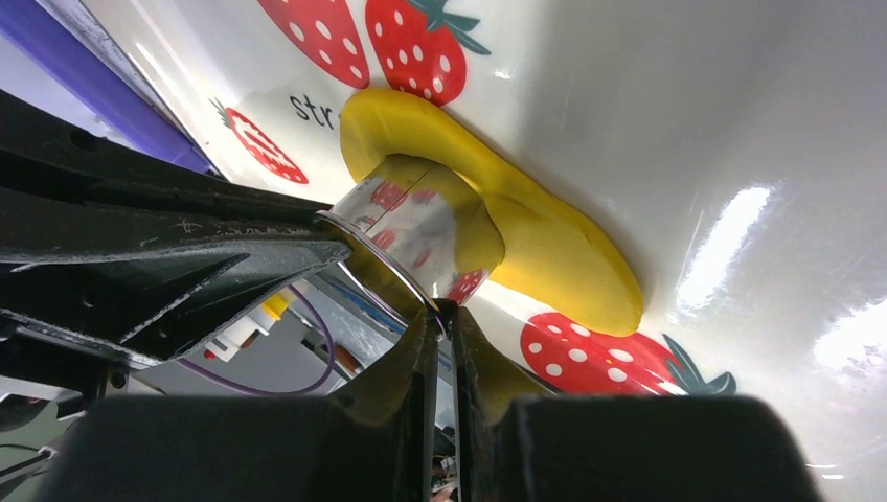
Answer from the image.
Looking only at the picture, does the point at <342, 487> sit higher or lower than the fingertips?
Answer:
lower
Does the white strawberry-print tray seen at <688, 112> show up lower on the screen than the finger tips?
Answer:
no
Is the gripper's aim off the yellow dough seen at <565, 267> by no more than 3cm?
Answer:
no
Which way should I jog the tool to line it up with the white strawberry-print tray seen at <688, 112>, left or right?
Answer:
right
